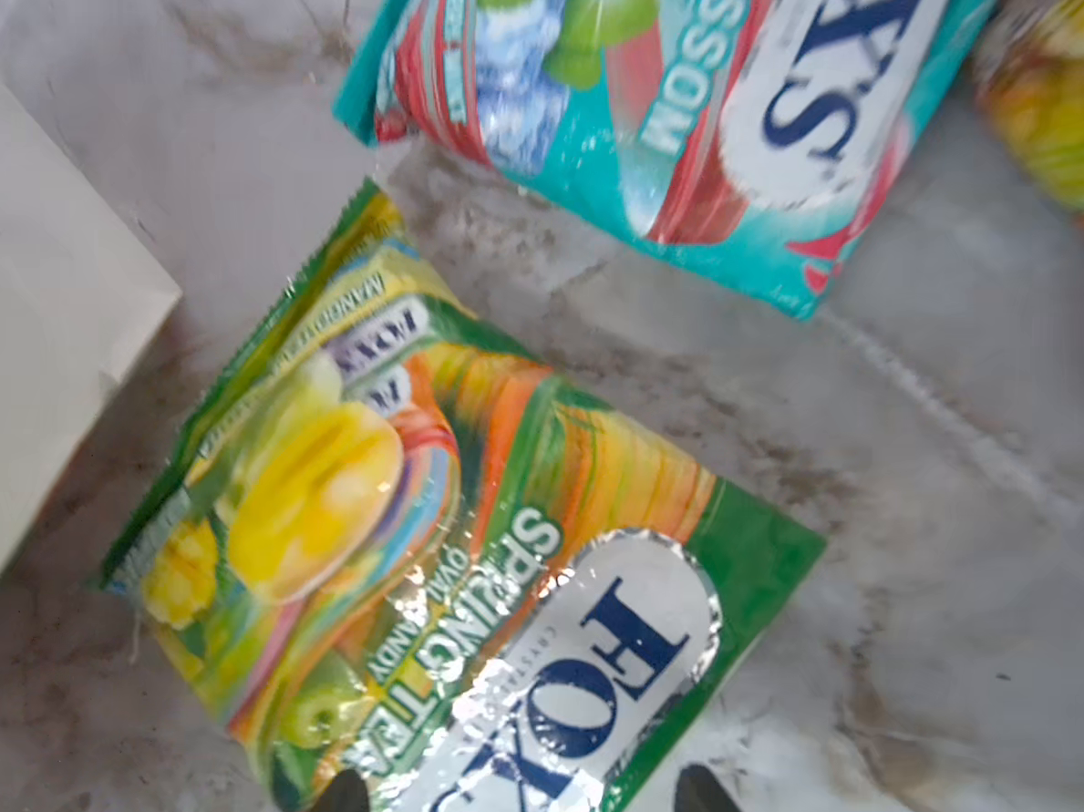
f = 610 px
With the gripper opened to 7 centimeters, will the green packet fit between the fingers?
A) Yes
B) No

B

